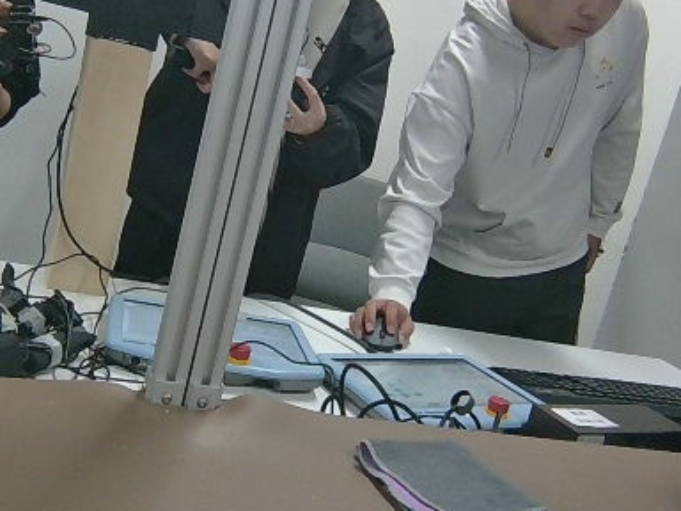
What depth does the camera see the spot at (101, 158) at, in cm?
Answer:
The spot at (101, 158) appears at a camera distance of 122.4 cm.
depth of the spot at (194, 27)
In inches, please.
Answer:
The distance between the lens and the spot at (194, 27) is 47.8 in.
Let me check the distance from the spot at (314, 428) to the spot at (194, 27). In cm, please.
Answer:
The estimated distance from the spot at (194, 27) to the spot at (314, 428) is 70.0 cm.
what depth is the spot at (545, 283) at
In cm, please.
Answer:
Relative to the camera, the spot at (545, 283) sits at a depth of 189.1 cm.
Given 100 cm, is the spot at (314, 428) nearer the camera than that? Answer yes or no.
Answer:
Yes.
